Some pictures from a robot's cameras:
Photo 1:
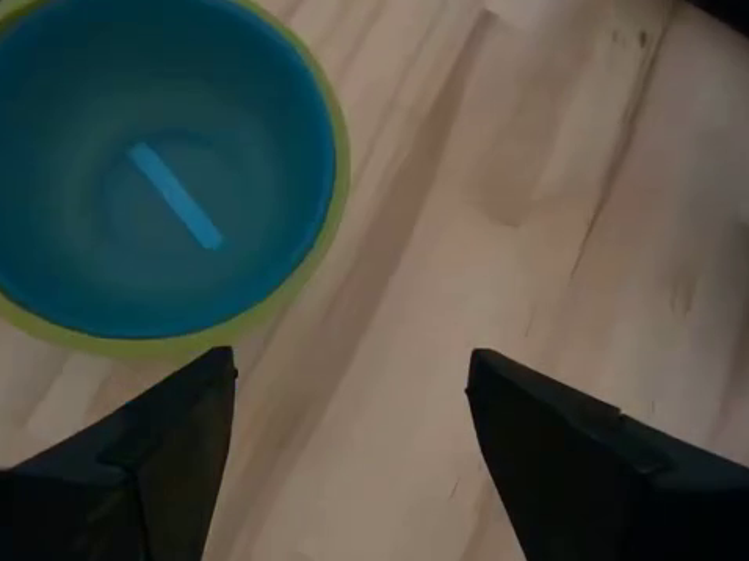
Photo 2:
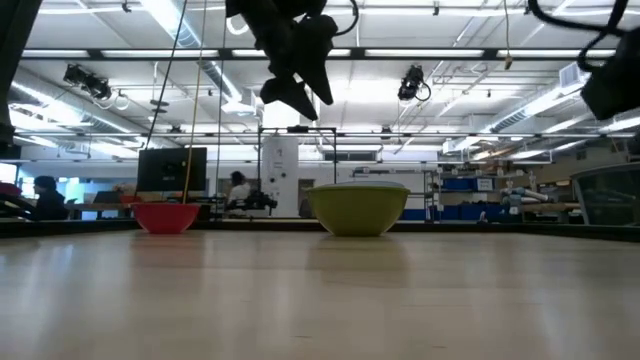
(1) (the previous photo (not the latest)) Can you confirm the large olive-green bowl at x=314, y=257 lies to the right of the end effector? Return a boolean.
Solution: False
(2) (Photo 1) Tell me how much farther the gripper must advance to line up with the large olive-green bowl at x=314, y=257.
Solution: 13.2 cm from the fingertips.
